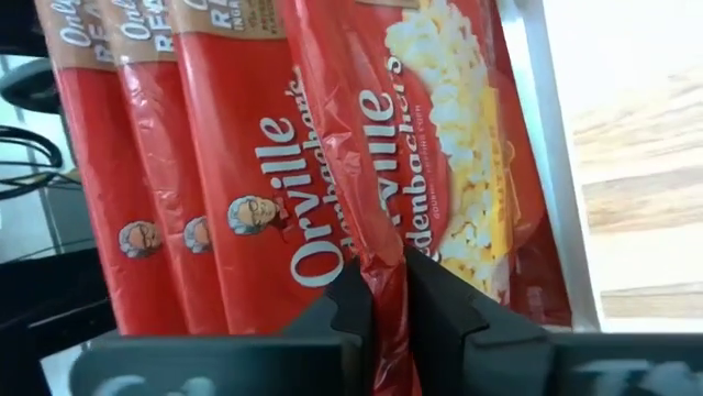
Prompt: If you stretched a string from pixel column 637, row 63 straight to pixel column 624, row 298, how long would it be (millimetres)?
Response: 102

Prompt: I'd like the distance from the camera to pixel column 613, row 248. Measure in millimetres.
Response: 158

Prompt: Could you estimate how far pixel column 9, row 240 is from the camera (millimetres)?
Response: 1283

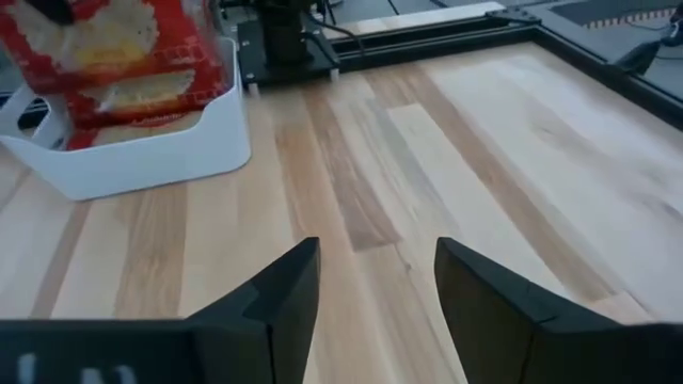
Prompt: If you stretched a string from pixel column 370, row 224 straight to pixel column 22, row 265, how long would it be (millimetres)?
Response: 286

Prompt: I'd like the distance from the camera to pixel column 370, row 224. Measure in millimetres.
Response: 288

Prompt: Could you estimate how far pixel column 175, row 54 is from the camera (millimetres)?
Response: 333

